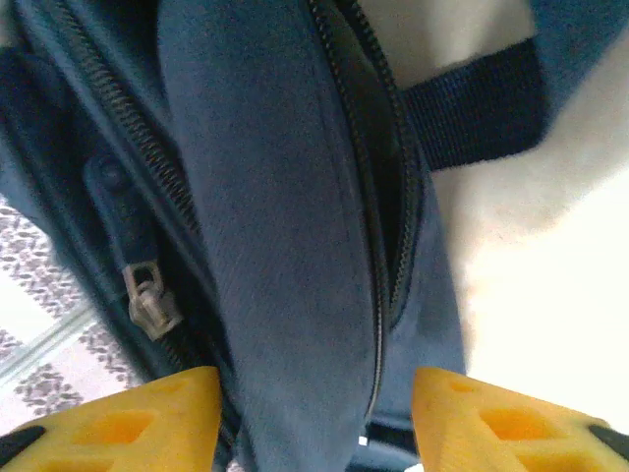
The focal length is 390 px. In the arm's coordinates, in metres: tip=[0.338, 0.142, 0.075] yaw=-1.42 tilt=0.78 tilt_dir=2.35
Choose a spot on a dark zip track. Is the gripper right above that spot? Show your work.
Dark zip track: pixel (405, 245)
Spot straight below the gripper: (440, 230)
Error right in the picture: about 0.000 m
Error up in the picture: about 0.020 m, after correcting for the viewing angle (in raw pixels, the point is below the landing spot)
Picture right, in the arm's axes = (cos(yaw), sin(yaw)) = (cos(-1.42), sin(-1.42)) = (0.150, -0.989)
Picture up, in the arm's axes = (-sin(yaw), cos(yaw)) = (0.989, 0.150)
Move = error right * picture right + error up * picture up = 0.000 * (0.150, -0.989) + 0.020 * (0.989, 0.150) = (0.020, 0.003) m
Target = tip + move = (0.338, 0.142) + (0.020, 0.003) = (0.358, 0.145) m
Length of the move = sqrt(0.020^2 + 0.003^2) = 0.02022 m
Lined up (within 0.02 m)? 0.02022 >= 0.02, so no
